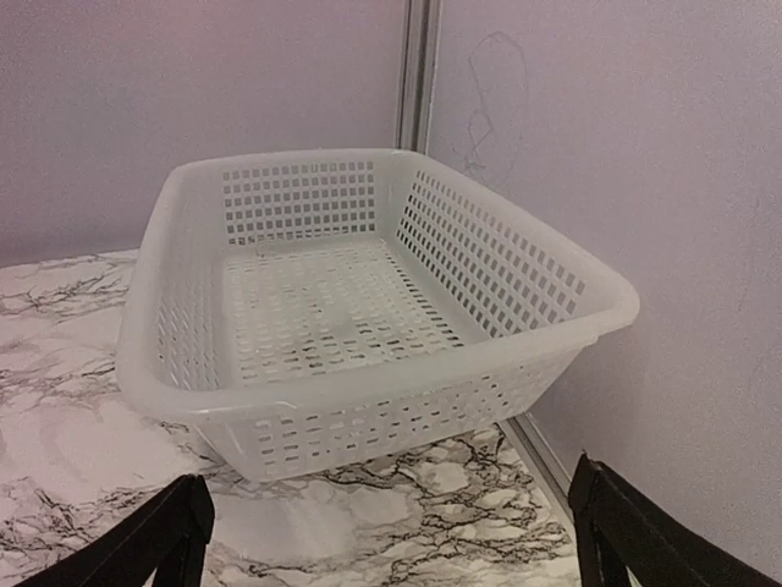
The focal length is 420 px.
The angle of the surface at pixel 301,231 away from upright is 12°.
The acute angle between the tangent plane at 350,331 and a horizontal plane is 1°.
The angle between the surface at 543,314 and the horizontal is 74°.
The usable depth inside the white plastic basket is 11 cm.
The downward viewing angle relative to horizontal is 32°.
